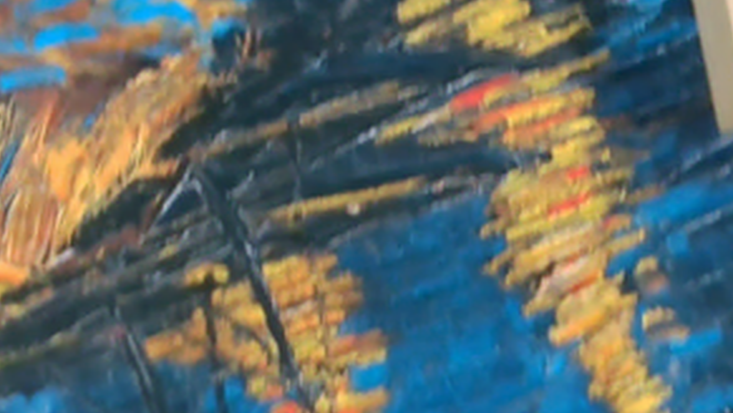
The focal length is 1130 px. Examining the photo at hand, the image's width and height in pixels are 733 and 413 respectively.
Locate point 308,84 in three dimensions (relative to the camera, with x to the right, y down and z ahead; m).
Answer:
(-0.021, -0.045, 0.427)

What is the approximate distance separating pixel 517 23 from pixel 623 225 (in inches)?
3.27

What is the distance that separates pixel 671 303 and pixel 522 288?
0.055 m

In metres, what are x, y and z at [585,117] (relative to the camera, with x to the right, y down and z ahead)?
(0.080, -0.033, 0.409)

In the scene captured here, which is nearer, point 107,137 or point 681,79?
point 681,79

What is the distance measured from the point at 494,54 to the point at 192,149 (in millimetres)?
116

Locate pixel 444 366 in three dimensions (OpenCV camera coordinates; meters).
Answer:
(0.029, 0.059, 0.418)

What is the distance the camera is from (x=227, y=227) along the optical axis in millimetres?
430

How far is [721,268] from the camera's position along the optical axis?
40.4cm

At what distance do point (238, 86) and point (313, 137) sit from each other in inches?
1.31

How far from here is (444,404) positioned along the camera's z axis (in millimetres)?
418

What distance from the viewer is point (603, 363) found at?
40.9 cm

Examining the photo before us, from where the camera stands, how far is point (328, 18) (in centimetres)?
42.6

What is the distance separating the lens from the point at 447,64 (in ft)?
1.368

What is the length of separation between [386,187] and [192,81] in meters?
0.081

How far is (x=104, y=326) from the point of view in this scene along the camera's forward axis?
435mm

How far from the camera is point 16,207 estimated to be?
0.441 meters

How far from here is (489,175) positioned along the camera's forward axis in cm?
41.4

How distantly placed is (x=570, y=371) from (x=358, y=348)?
0.079 metres
